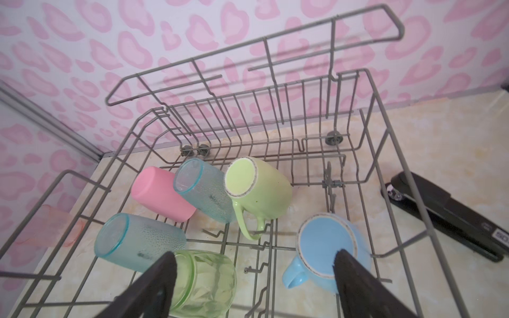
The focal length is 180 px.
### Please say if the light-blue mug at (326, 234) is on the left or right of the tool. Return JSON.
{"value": "right"}

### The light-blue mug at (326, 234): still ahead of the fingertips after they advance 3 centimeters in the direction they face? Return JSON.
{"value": true}

